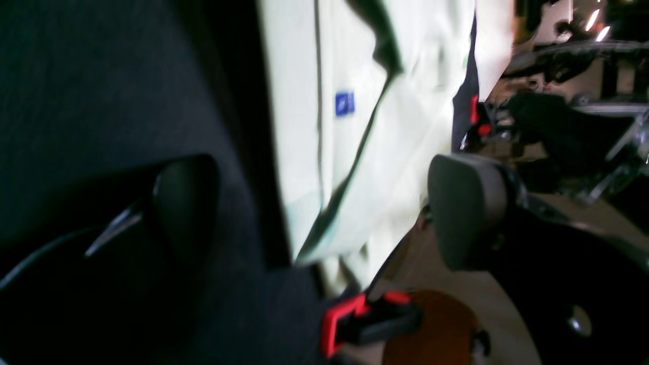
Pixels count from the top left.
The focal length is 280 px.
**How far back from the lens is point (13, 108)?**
2.3 inches.

